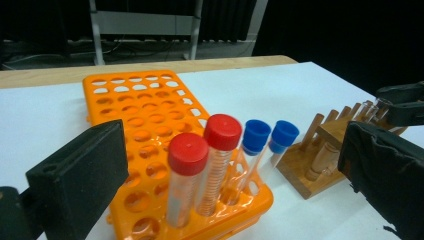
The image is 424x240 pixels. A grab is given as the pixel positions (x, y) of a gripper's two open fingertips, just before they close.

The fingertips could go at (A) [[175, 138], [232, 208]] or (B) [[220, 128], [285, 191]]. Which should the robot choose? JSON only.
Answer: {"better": "A", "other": "slips"}

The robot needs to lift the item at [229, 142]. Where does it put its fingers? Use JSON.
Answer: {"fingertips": [[165, 140], [225, 219]]}

